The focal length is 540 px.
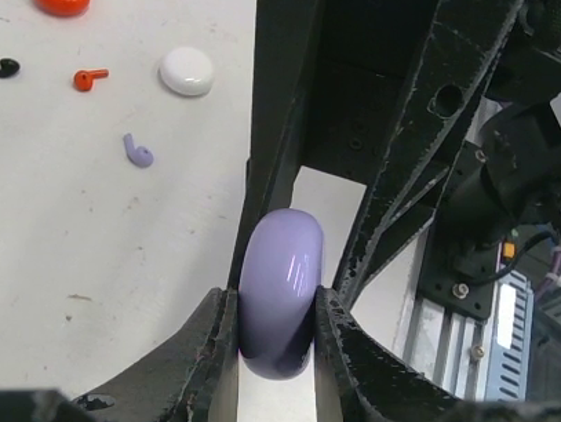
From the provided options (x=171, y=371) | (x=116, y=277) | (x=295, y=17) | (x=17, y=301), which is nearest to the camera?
(x=171, y=371)

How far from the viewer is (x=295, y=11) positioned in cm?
15.6

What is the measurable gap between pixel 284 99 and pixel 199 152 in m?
0.31

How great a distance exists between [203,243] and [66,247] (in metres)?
0.10

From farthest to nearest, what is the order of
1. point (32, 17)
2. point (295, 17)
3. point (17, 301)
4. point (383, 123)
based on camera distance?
point (32, 17), point (17, 301), point (383, 123), point (295, 17)

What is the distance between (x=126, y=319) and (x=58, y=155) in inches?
5.64

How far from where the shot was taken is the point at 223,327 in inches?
4.34

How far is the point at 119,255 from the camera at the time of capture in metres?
0.40

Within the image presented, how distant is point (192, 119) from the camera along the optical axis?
0.48 m

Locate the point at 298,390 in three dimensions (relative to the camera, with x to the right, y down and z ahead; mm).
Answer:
(13, 131, 387)

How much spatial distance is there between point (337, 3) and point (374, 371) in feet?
0.39

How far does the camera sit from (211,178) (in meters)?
0.46

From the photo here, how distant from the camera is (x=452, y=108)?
15.4cm

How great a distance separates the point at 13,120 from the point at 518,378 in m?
0.47

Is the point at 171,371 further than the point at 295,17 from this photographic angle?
No

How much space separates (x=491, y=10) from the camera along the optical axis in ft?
0.46

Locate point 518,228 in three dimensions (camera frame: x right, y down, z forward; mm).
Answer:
(237, 17, 537)

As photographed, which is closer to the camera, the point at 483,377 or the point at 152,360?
the point at 152,360

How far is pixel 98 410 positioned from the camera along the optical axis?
6.7 centimetres

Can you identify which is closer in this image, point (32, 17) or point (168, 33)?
point (32, 17)

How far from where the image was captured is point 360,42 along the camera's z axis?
0.571 ft

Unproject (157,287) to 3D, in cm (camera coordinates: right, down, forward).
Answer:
(-9.0, 5.6, 39.2)
